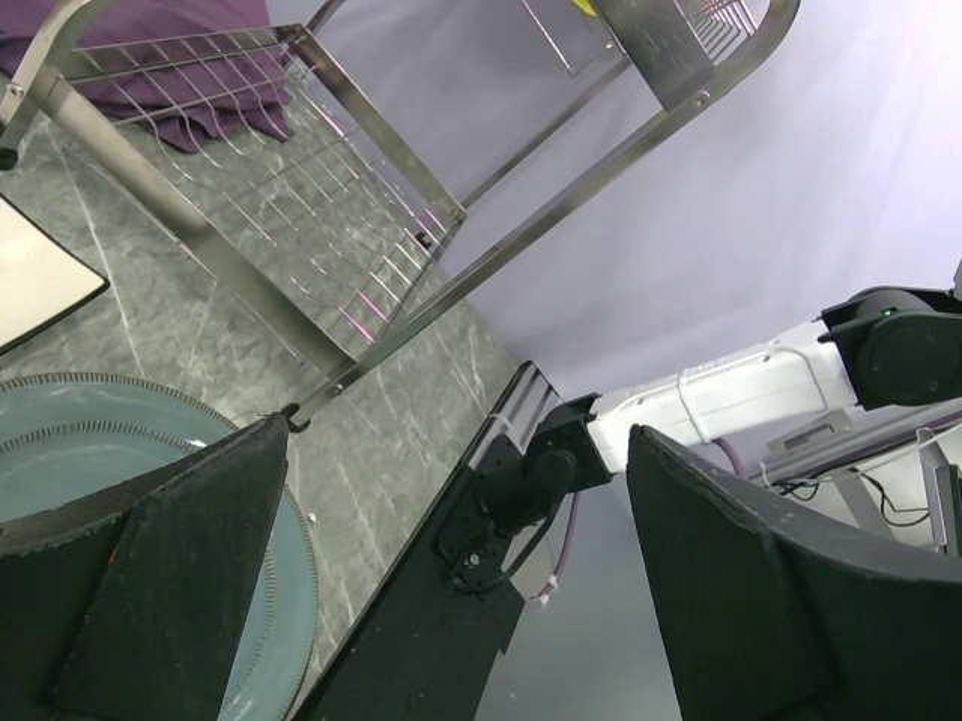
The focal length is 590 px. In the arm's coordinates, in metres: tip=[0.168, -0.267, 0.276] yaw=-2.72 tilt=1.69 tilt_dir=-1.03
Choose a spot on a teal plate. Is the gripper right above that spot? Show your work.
Teal plate: at (75, 428)
Spot straight below the gripper: (52, 694)
Gap right in the image ≈ -0.059 m, ignoring height (the point only appears right of the landing spot because of the viewpoint)
Gap up in the image ≈ 0.104 m
Image right, in the arm's axes = (cos(yaw), sin(yaw)) = (cos(-2.72), sin(-2.72)) = (-0.912, -0.409)
Image up, in the arm's axes = (-sin(yaw), cos(yaw)) = (0.409, -0.912)
Move = gap right * image right + gap up * image up = -0.059 * (-0.912, -0.409) + 0.104 * (0.409, -0.912) = (0.096, -0.071) m
Goal = tip + move = (0.168, -0.267) + (0.096, -0.071) = (0.264, -0.338) m
Distance to move = sqrt(0.096^2 + (-0.071)^2) = 0.119 m
Lined up (within 0.02 m)? 0.119 >= 0.02, so no
